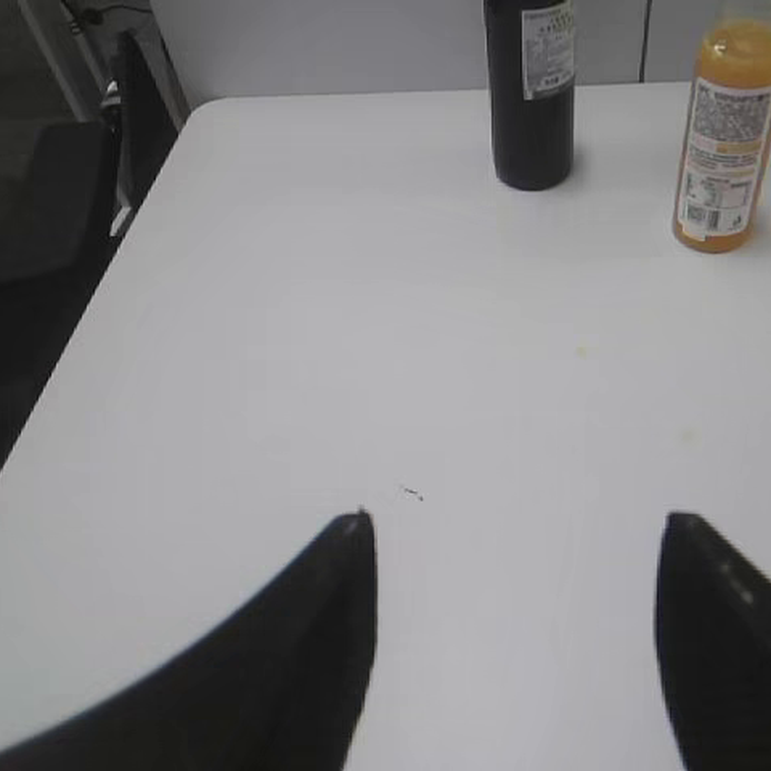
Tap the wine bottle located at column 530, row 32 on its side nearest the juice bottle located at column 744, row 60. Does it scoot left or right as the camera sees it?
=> left
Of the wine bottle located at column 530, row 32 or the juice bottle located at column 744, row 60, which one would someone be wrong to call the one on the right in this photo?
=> the wine bottle
